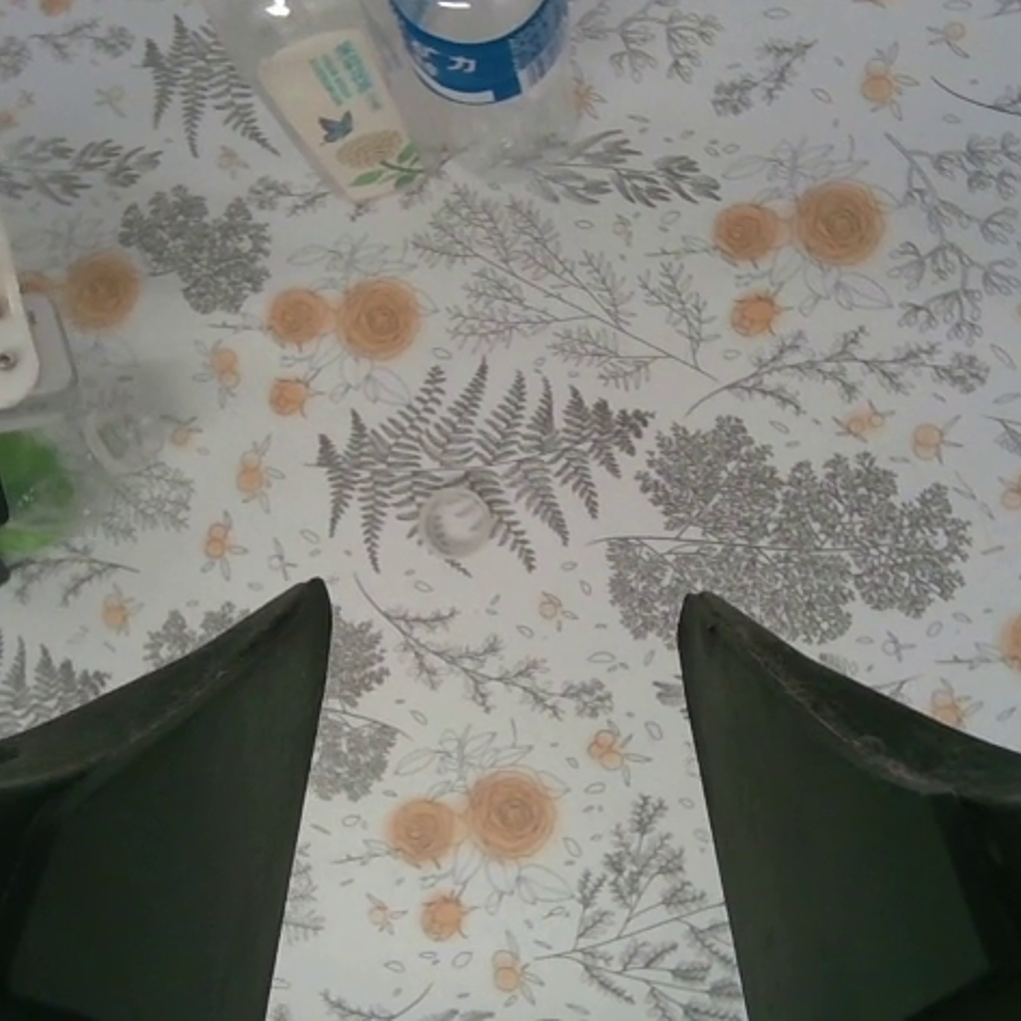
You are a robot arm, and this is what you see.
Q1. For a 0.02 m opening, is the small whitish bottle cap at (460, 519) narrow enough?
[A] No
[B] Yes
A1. A

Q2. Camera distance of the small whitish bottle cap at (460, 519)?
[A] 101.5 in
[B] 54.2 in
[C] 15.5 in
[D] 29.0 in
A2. C

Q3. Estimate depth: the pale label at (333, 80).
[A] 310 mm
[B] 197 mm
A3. A

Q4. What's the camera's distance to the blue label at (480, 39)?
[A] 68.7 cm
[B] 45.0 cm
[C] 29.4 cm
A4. C

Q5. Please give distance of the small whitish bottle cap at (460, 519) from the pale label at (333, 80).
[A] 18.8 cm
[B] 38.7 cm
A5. A

